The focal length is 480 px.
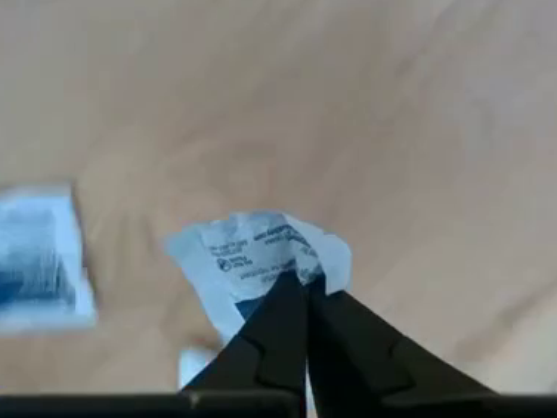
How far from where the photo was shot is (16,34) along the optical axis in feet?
0.403

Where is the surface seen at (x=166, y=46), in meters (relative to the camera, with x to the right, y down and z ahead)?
(-0.030, -0.044, 0.127)

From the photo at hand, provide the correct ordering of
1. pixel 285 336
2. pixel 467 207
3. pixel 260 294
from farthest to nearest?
pixel 467 207 → pixel 260 294 → pixel 285 336

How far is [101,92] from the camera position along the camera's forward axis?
131 mm

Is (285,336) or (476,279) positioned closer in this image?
(285,336)

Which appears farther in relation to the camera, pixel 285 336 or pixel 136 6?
pixel 136 6

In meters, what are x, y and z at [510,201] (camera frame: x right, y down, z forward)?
(0.073, -0.002, 0.153)

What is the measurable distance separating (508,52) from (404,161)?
4.1 centimetres

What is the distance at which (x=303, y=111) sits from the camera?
137 millimetres

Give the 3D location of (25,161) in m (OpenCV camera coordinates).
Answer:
(-0.075, -0.014, 0.137)

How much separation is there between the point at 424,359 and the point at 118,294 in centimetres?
11.7

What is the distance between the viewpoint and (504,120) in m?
0.142

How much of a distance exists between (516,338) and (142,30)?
0.535 feet

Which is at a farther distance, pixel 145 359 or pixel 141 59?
pixel 145 359

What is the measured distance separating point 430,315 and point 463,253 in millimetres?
26

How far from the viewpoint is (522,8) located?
0.129m

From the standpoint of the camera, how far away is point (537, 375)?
0.185 m

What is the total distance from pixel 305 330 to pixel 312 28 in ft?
0.276

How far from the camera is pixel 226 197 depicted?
0.480 ft

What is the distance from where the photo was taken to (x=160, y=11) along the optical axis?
123 mm

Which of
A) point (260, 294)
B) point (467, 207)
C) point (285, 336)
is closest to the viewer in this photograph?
point (285, 336)

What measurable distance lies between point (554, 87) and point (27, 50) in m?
0.147

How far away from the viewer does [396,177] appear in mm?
147
